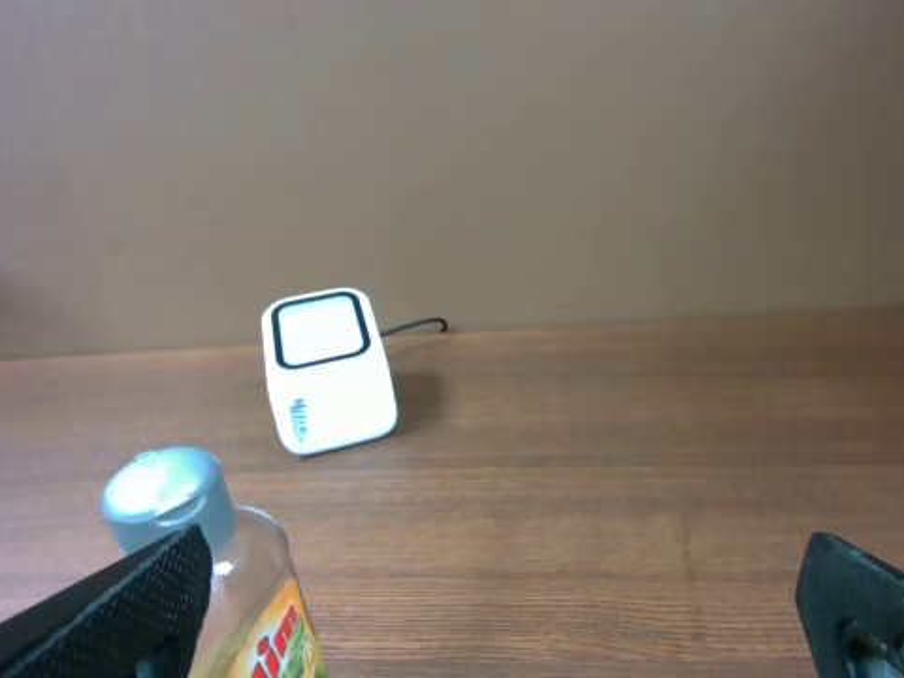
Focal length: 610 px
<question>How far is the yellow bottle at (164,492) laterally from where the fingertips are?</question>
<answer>Roughly 9.4 centimetres to the left.</answer>
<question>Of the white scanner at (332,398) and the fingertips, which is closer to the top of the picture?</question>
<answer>The white scanner at (332,398) is closer to the top edge than the fingertips.</answer>
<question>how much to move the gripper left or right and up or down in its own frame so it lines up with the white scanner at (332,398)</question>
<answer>It's 12.9 centimetres to the left and 15.6 centimetres down in the gripper's frame.</answer>
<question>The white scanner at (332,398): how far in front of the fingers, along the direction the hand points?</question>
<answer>I'd say 31.8 centimetres.</answer>
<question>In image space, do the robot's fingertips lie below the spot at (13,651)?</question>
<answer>No.</answer>
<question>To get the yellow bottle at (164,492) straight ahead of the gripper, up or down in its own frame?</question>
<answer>In the gripper's own frame, the vertical direction toward the yellow bottle at (164,492) is down.</answer>
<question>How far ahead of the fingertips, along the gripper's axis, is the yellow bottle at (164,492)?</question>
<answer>About 6.2 centimetres.</answer>
